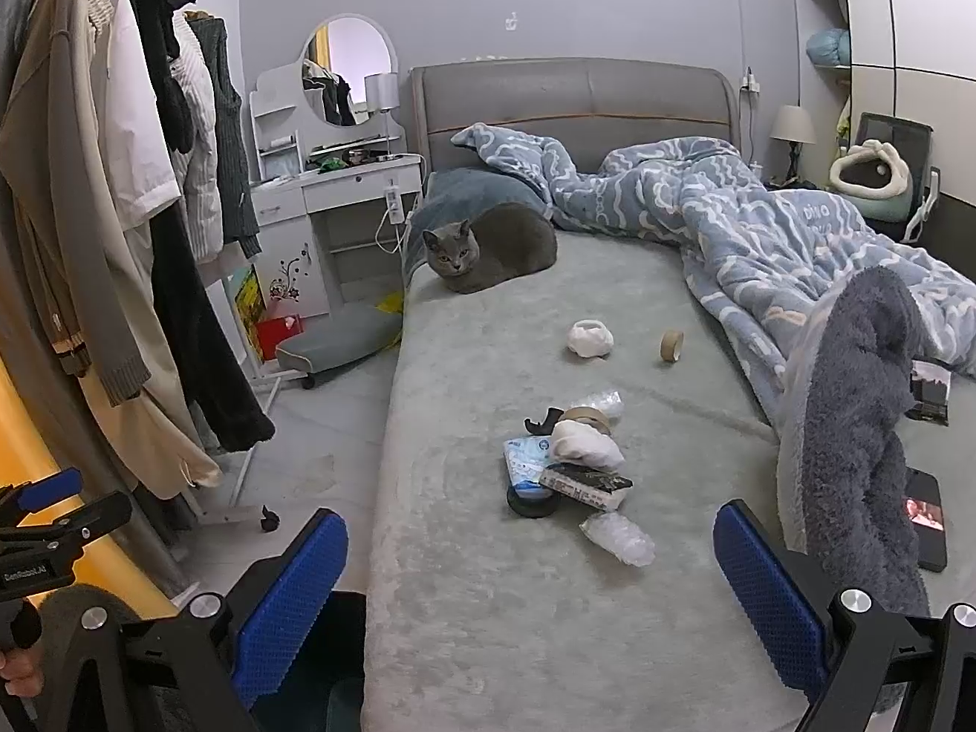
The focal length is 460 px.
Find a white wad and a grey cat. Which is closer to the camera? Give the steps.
White wad: at (590, 338), depth ≈ 63.9 cm
Grey cat: at (489, 246), depth ≈ 93.7 cm
Depths: 63.9 < 93.7
Answer: white wad
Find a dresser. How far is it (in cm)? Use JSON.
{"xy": [337, 202], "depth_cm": 158.8}
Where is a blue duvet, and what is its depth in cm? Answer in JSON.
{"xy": [789, 231], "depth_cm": 90.2}
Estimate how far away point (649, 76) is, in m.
1.738
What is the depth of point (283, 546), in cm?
88.5
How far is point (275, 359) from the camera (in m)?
1.642
